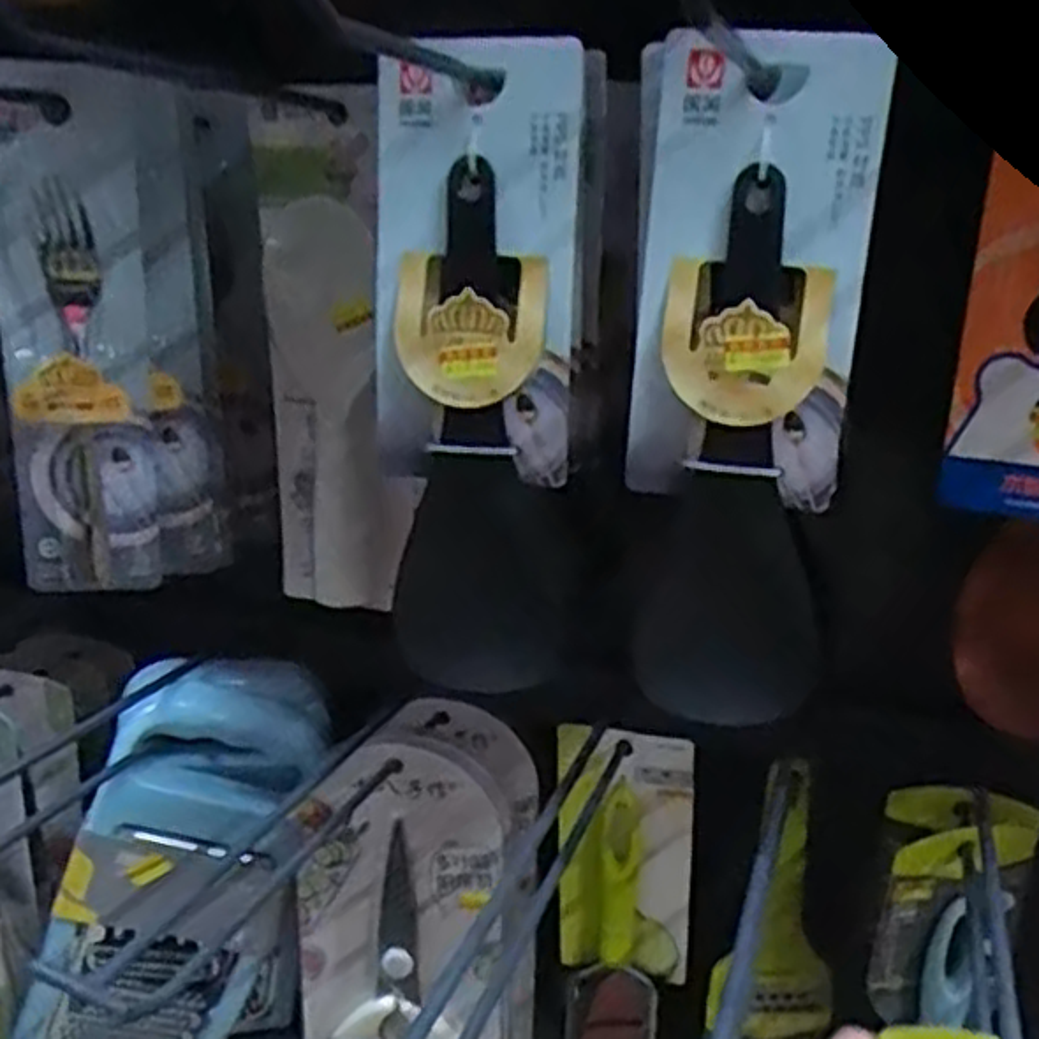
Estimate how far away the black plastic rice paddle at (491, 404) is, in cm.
39.8
